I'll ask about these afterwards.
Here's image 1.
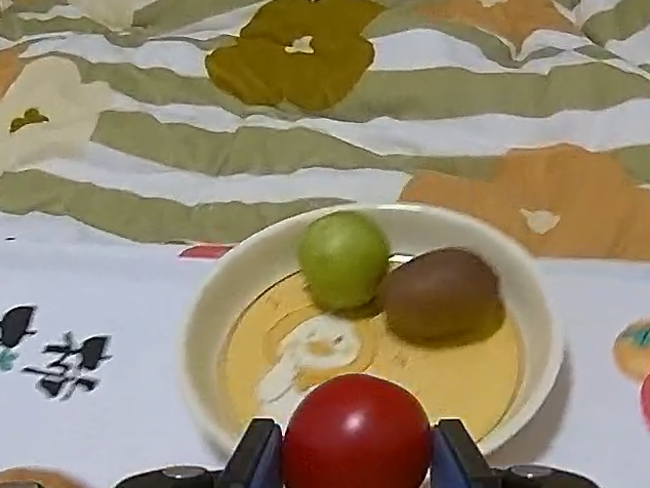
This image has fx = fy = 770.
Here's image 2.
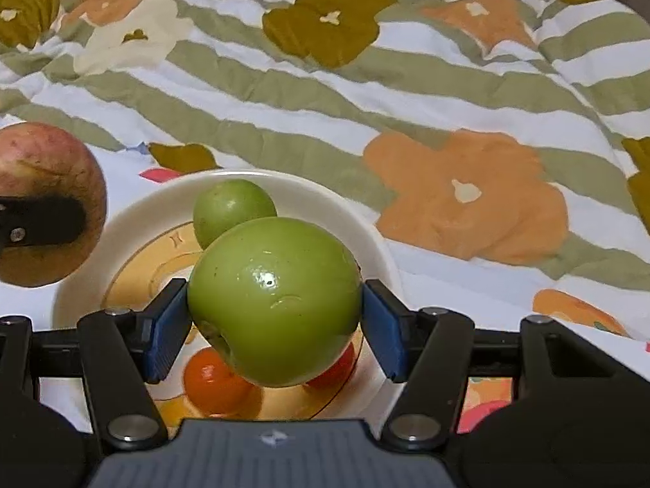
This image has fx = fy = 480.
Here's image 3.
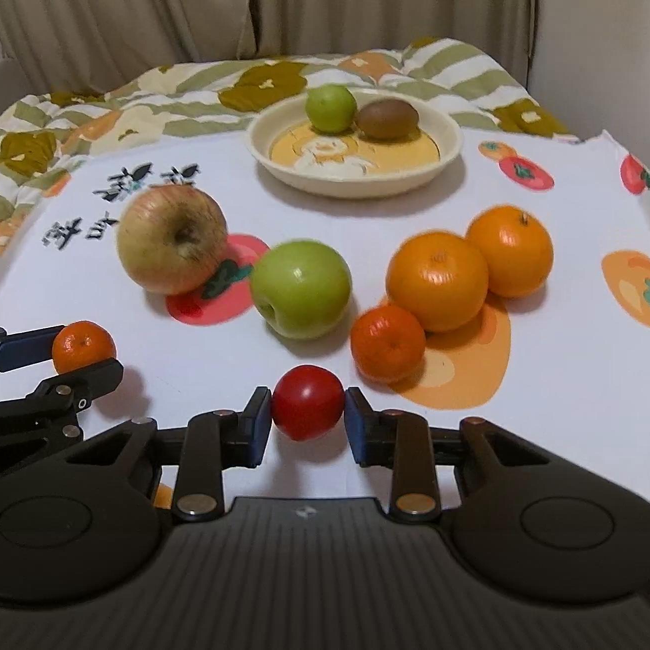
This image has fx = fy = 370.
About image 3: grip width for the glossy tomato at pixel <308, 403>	0.030 m
